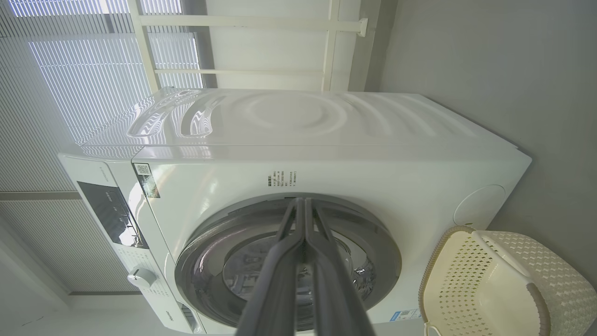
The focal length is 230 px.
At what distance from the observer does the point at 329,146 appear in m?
0.405

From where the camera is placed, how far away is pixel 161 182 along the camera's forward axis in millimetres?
372

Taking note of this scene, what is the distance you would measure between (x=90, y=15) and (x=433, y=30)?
1.483m

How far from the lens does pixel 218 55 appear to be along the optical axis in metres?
1.188

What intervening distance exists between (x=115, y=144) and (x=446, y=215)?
633 millimetres

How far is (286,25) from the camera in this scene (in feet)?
3.491

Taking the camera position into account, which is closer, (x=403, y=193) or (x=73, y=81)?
(x=403, y=193)

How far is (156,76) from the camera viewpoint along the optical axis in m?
1.113

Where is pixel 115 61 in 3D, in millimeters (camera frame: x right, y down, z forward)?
(-926, -643, 1157)

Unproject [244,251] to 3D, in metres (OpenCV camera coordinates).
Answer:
(-0.107, 0.139, 0.482)

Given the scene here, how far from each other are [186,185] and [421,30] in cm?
89.2

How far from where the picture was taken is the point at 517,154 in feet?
1.338

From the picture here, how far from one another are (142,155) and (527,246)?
0.666 m

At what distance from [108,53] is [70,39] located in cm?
18.3

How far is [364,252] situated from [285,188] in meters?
0.217

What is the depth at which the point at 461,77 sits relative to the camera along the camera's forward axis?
59.4 cm

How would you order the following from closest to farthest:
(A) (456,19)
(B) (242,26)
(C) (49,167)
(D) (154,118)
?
(D) (154,118) → (A) (456,19) → (B) (242,26) → (C) (49,167)

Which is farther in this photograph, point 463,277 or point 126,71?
point 126,71

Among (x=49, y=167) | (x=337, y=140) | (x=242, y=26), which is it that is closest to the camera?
(x=337, y=140)

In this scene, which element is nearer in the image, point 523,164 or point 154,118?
point 523,164

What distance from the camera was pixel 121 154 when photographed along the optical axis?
362 mm

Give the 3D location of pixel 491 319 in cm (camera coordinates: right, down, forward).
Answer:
(46.3, 31.6, 51.3)

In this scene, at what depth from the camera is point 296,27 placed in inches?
42.04
